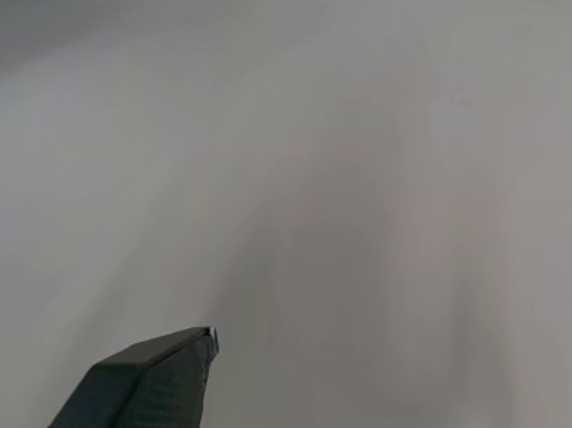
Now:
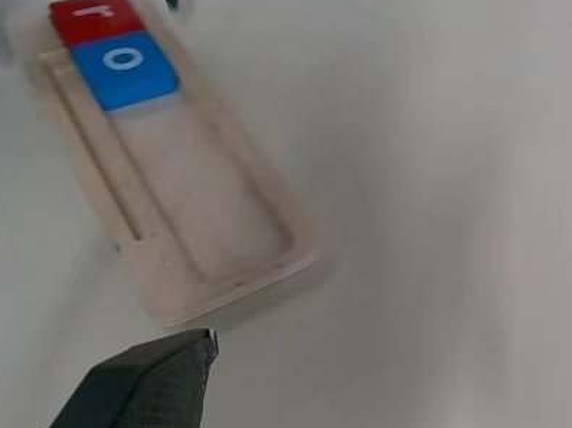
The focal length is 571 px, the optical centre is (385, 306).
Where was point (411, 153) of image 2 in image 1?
[360, 294]
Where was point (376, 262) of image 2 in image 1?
out of view
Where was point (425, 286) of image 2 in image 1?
out of view
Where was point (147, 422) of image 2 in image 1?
on the gripper
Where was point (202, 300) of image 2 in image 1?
out of view
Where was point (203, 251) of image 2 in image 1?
out of view
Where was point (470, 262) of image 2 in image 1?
out of view
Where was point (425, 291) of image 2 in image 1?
out of view
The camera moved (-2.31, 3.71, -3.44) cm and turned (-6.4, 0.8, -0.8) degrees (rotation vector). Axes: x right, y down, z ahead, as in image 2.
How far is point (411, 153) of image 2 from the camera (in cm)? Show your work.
Match in image 1: (360, 294)
Lens distortion: small
Without the rotation = (360, 294) rotated by (6.4, -0.8, 0.8) degrees = (352, 229)
Disparity in y = 229 - 153 = 76 px
Pixels from centre = 229 - 306 = -77 px
Depth = (focal length · move down - pixels from centre · move ahead) / disparity = (571 · 3.71 - (-77) · (-3.44)) / 76 = (2118.41 - 264.88) / 76 = 1853.53 / 76 = 24.4 cm
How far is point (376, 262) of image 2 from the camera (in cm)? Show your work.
Match in image 1: out of view, so can't triangulate
Depth ≈ 20.8 cm
